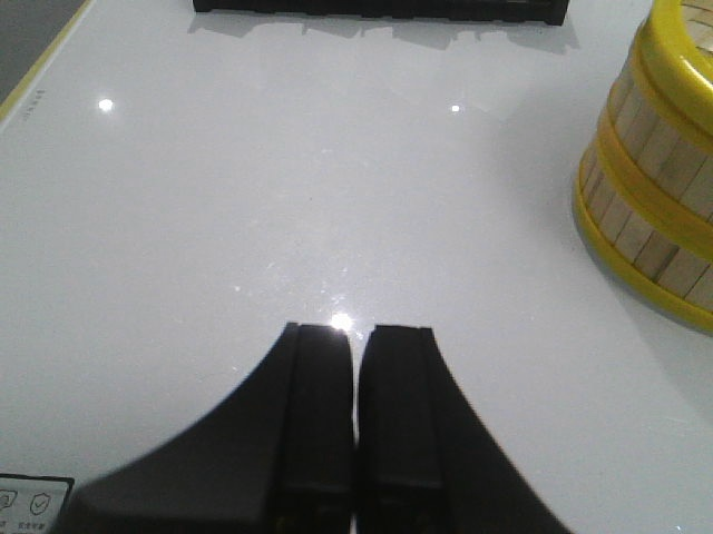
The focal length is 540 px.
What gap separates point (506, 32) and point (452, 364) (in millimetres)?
399

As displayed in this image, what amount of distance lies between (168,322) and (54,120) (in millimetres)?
251

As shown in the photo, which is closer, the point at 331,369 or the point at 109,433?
the point at 331,369

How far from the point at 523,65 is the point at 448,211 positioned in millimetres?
220

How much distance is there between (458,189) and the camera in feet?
1.41

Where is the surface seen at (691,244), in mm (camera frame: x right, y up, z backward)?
(193, -1, -319)

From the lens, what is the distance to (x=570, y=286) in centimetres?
37.2

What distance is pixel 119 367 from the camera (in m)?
0.33

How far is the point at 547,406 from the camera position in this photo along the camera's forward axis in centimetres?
31.7

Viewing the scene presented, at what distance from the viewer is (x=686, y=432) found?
1.011ft

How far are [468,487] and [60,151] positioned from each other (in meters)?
0.48

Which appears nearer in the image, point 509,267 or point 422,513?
point 422,513

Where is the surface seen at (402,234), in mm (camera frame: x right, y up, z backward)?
(33, 6, -401)

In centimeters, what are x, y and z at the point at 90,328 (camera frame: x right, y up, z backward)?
(-16.9, -5.5, -34.8)

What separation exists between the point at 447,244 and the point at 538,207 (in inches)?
3.24

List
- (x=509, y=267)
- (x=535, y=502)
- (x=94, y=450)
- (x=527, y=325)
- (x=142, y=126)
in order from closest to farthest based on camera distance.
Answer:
(x=535, y=502), (x=94, y=450), (x=527, y=325), (x=509, y=267), (x=142, y=126)

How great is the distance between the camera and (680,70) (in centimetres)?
28.9

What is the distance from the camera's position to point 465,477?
74 millimetres

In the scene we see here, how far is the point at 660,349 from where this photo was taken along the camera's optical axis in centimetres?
34.2

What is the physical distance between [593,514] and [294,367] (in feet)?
0.84

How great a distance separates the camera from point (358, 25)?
1.941ft

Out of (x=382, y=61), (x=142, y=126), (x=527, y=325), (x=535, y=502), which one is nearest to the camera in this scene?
(x=535, y=502)

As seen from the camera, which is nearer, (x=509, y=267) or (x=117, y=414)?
(x=117, y=414)
